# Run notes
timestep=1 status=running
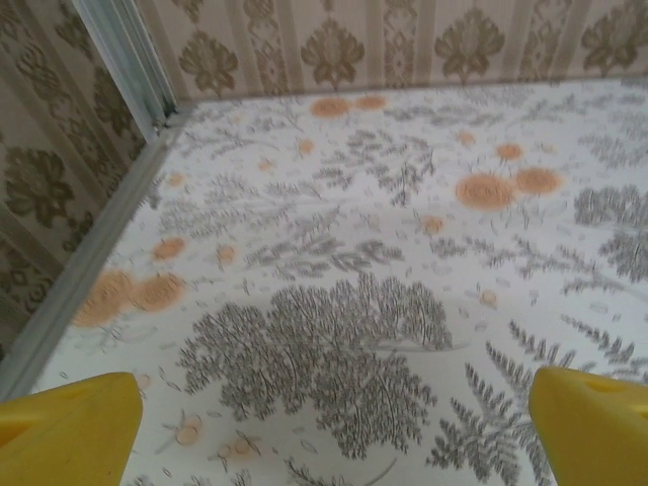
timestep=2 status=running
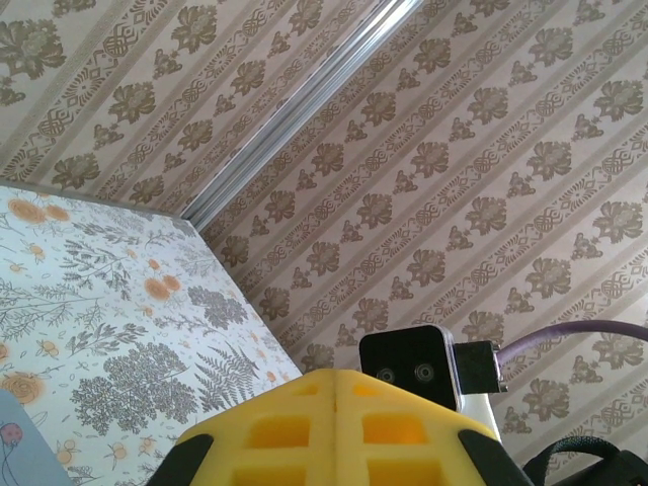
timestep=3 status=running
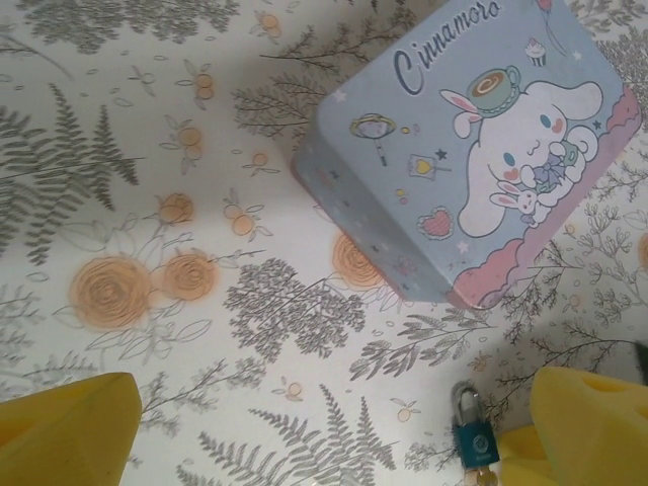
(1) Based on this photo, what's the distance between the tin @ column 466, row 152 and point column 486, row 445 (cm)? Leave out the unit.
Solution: 18.4
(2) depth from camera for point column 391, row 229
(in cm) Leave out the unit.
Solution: 19.2
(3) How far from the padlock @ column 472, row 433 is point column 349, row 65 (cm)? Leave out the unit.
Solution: 25.7
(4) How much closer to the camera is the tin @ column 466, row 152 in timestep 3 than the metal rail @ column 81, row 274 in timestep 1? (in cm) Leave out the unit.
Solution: 10.6
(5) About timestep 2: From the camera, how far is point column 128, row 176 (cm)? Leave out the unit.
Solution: 65.4
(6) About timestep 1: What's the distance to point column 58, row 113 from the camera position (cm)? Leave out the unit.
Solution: 35.4
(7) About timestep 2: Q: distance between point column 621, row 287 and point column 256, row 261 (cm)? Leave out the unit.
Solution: 63.5
